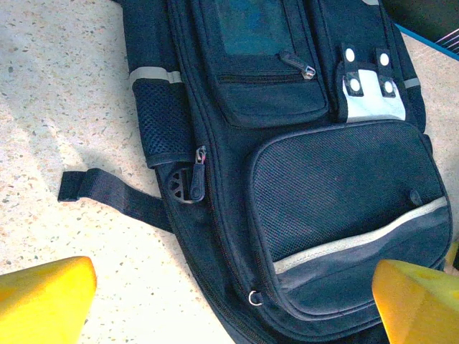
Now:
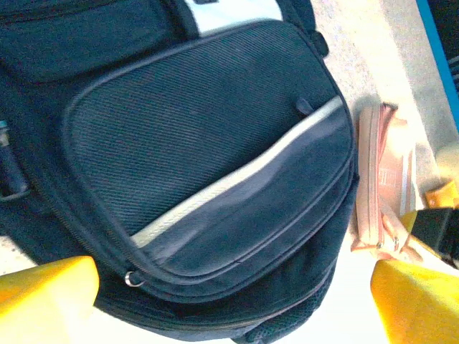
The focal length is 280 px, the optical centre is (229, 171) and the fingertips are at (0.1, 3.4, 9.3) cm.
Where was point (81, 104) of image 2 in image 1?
[265, 151]
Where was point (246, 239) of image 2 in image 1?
[350, 296]
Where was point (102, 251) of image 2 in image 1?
[239, 266]
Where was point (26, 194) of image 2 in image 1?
[197, 202]
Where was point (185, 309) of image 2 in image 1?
[283, 340]
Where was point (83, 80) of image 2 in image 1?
[270, 134]
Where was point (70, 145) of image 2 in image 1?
[253, 178]
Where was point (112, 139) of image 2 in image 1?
[279, 182]
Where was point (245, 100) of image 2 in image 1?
[372, 180]
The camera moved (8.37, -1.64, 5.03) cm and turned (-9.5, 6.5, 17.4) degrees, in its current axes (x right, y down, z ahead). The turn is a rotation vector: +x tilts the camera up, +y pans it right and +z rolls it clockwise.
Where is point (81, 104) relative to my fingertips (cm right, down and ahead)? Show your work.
Match in image 1: (265, 151)
Lens distortion: small
With the camera's turn undone = (265, 151) rotated by (9.5, -6.5, -17.4) degrees = (219, 99)
Shift in x = 219 - 81 = 138 px
Pixels from centre = 219 - 229 = -10 px
Depth = (focal length * move right - pixels from centre * move ahead) / shift = (280 * 8.37 - (-10) * 5.03) / 138 = (2343.6 - (-50.3)) / 138 = 2393.9 / 138 = 17.3 cm
Right of the camera = (x - centre x) * depth / focal length = (81 - 229) * 17.3 / 280 = -9.1 cm
Down from the camera = (y - centre y) * depth / focal length = (104 - 171) * 17.3 / 280 = -4.1 cm
Offset = (right, down, depth) - fingertips = (-9.1, -4.1, 17.3) - (0.1, 3.4, 9.3) = (-9.2, -7.5, 8.0) cm
Between the fingers? no
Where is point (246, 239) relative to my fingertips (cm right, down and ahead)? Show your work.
Match in image 1: (350, 296)
Lens distortion: small
With the camera's turn undone = (350, 296) rotated by (9.5, -6.5, -17.4) degrees = (332, 207)
Shift in x = 332 - 246 = 86 px
Pixels from centre = 332 - 229 = 103 px
Depth = (focal length * move right - pixels from centre * move ahead) / shift = (280 * 8.37 - 103 * 5.03) / 86 = (2343.6 - 518.09) / 86 = 1825.51 / 86 = 21.2 cm
Right of the camera = (x - centre x) * depth / focal length = (246 - 229) * 21.2 / 280 = 1.3 cm
Down from the camera = (y - centre y) * depth / focal length = (239 - 171) * 21.2 / 280 = 5.1 cm
Offset = (right, down, depth) - fingertips = (1.3, 5.1, 21.2) - (0.1, 3.4, 9.3) = (1.2, 1.7, 11.9) cm
Between the fingers? no
